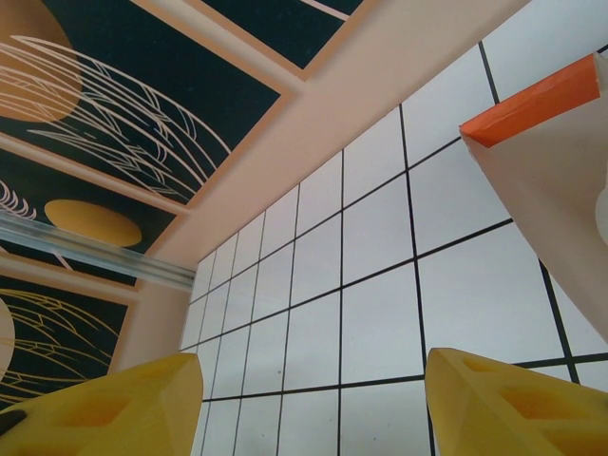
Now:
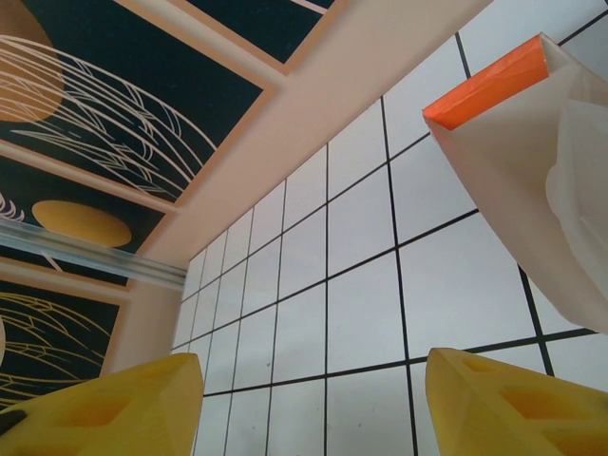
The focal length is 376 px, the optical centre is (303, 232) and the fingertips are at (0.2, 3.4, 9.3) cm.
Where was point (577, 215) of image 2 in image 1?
out of view
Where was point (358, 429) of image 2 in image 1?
[373, 443]
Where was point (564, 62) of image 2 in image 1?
out of view
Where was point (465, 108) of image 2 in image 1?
[507, 126]
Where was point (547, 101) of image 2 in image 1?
[597, 121]
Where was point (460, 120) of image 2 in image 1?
[499, 137]
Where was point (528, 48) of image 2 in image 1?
[579, 68]
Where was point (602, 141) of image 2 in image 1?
out of view
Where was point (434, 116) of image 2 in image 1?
[472, 132]
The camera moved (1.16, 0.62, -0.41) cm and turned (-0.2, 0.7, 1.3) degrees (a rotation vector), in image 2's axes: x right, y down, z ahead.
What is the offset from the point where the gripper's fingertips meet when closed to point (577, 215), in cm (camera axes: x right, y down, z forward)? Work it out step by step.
In image 1: out of view, so can't triangulate
Estimated depth: about 12.6 cm
Right of the camera = (x - centre x) * depth / focal length = (577 - 303) * 12.6 / 376 = 9.2 cm
Down from the camera = (y - centre y) * depth / focal length = (215 - 232) * 12.6 / 376 = -0.6 cm
Offset = (right, down, depth) - fingertips = (9.2, -0.6, 12.6) - (0.2, 3.4, 9.3) = (9.0, -4.0, 3.3) cm
If I closed now, would that point be between the fingertips? no
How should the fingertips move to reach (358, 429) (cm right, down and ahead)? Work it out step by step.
In image 1: (373, 443)
Lens distortion: small
With the camera's turn undone = (373, 443) rotated by (0.2, -0.7, -1.3) degrees = (373, 439)
Disparity in x = 373 - 358 = 15 px
Pixels from centre = 373 - 303 = 70 px
Depth = (focal length * move right - pixels from centre * move ahead) / disparity = (376 * 1.16 - 70 * (-0.41)) / 15 = (436.16 - (-28.7)) / 15 = 464.86 / 15 = 31.0 cm
Right of the camera: about 4.6 cm
Down from the camera: about 16.5 cm
Offset = (right, down, depth) - fingertips = (4.6, 16.5, 31.0) - (0.2, 3.4, 9.3) = (4.4, 13.1, 21.7) cm
If I closed now, would that point be between the fingertips? no
